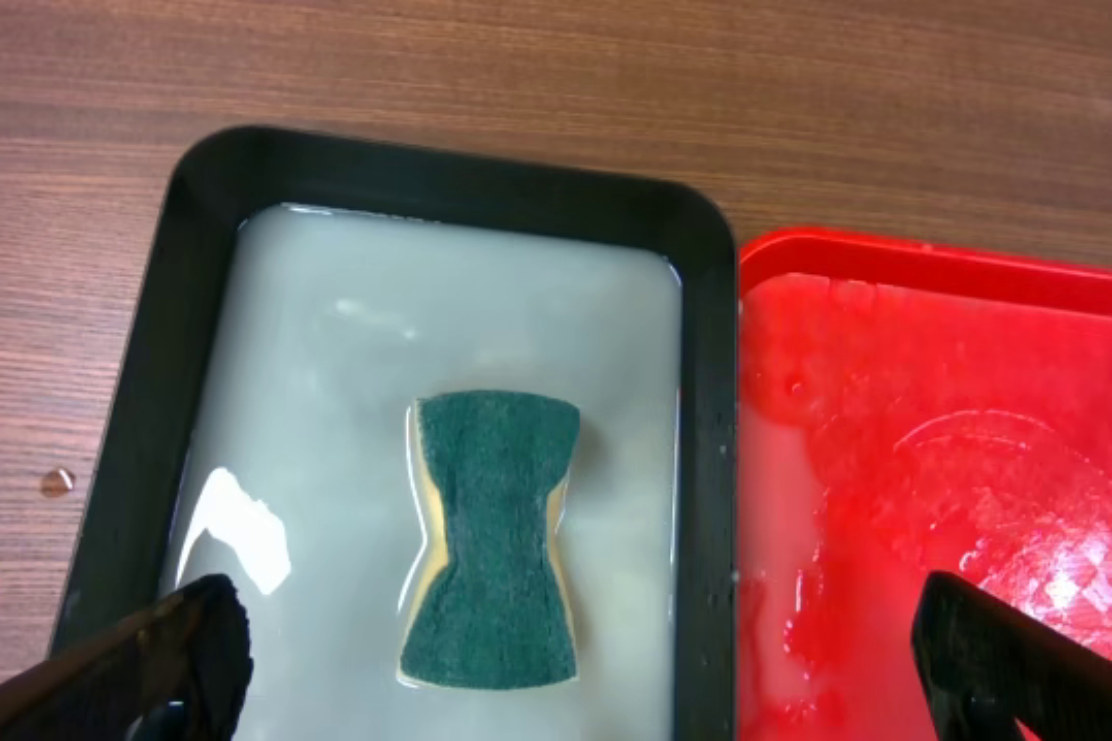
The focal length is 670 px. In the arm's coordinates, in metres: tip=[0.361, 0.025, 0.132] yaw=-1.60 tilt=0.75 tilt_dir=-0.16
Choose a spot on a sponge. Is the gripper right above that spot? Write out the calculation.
Sponge: at (489, 636)
Where the gripper would land: (529, 589)
Error right in the image ≈ -0.011 m
Error up in the image ≈ -0.013 m
Image right, in the arm's axes = (cos(yaw), sin(yaw)) = (cos(-1.60), sin(-1.60)) = (-0.029, -1.000)
Image up, in the arm's axes = (-sin(yaw), cos(yaw)) = (1.000, -0.029)
Move = error right * image right + error up * image up = -0.011 * (-0.029, -1.000) + (-0.013) * (1.000, -0.029) = (-0.013, 0.011) m
Goal = tip + move = (0.361, 0.025) + (-0.013, 0.011) = (0.348, 0.036) m
Length of the move = sqrt((-0.013)^2 + 0.011^2) = 0.017 m
Lined up (within 0.02 m)? 0.017 < 0.02, so yes
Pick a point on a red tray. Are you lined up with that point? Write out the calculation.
Red tray: at (989, 401)
Where the gripper would land: (529, 589)
Error right in the image ≈ 0.190 m
Error up in the image ≈ 0.075 m
Image right, in the arm's axes = (cos(yaw), sin(yaw)) = (cos(-1.60), sin(-1.60)) = (-0.029, -1.000)
Image up, in the arm's axes = (-sin(yaw), cos(yaw)) = (1.000, -0.029)
Move = error right * image right + error up * image up = 0.190 * (-0.029, -1.000) + 0.075 * (1.000, -0.029) = (0.069, -0.192) m
Goal = tip + move = (0.361, 0.025) + (0.069, -0.192) = (0.430, -0.167) m
Length of the move = sqrt(0.069^2 + (-0.192)^2) = 0.204 m
Lined up (within 0.02 m)? 0.204 >= 0.02, so no
